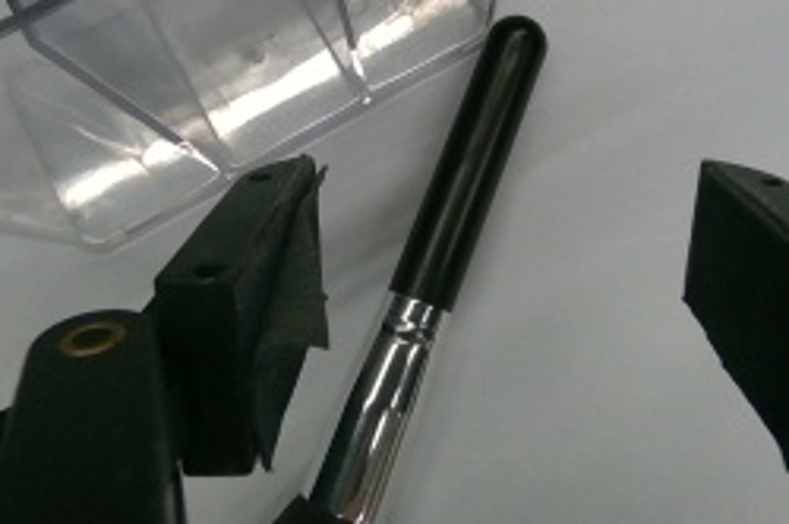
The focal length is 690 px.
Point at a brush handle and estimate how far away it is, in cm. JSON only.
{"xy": [446, 232], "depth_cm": 16.4}
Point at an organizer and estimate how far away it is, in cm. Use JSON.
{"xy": [291, 23], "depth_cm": 12.0}
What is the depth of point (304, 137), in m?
0.182
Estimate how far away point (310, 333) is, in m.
0.095
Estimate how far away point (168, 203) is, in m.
0.170
